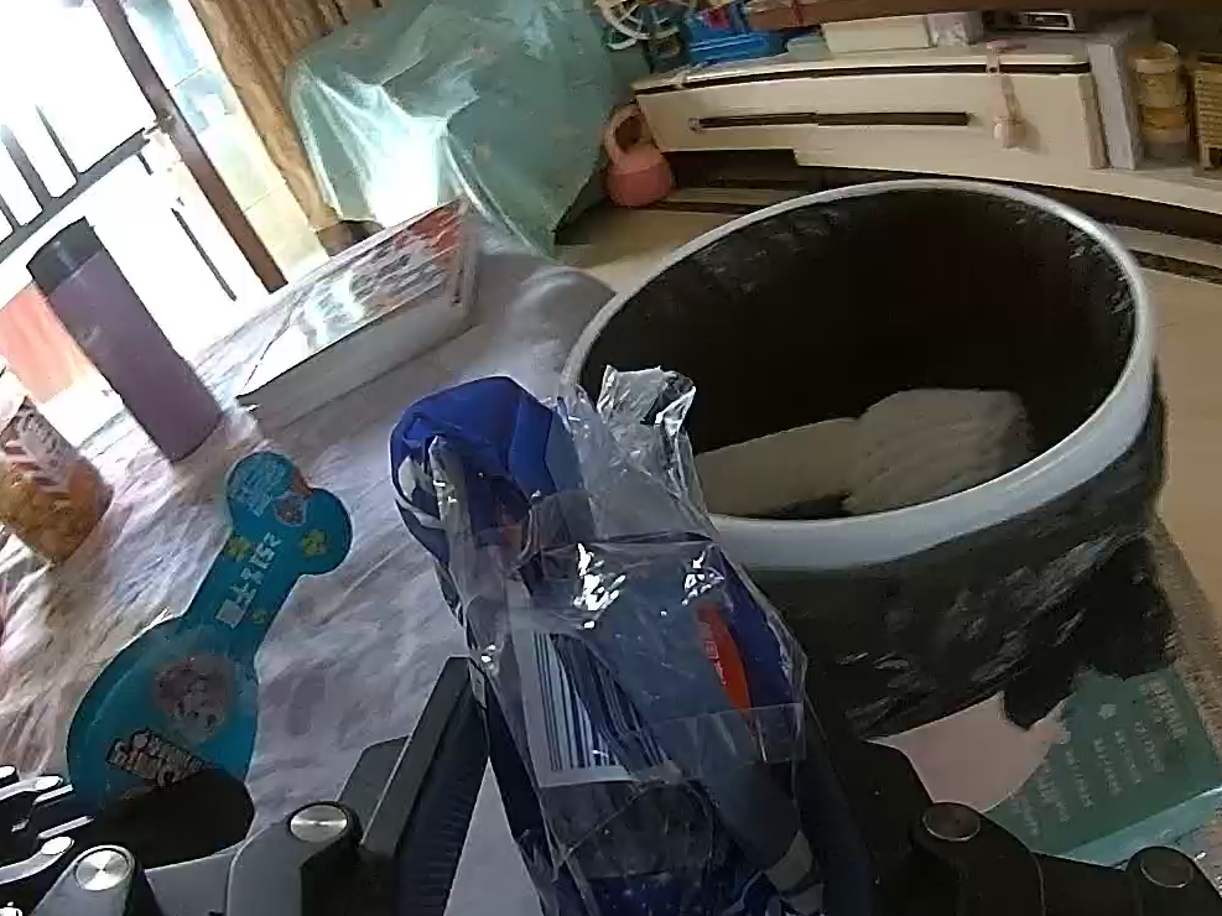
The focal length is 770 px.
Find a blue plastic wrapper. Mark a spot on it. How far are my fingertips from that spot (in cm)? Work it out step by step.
Where the fingertips would meet: at (632, 691), depth ~ 12.9 cm
Blue plastic wrapper: at (641, 678), depth ~ 9.6 cm
Forward = object depth - fingertip depth = 9.6 - 12.9 = -3.3 cm
Right of the fingertips ~ 0.1 cm
Down from the fingertips ~ -1.1 cm
Total distance = sqrt(forward**2 + right**2 + down**2) = sqrt((-3.3)**2 + 0.1**2 + (-1.1)**2) = 3.5 cm
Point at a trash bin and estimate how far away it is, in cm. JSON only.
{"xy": [827, 303], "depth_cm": 30.3}
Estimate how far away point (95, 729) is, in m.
0.11
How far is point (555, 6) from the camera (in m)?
1.57
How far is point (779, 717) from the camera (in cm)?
9.4
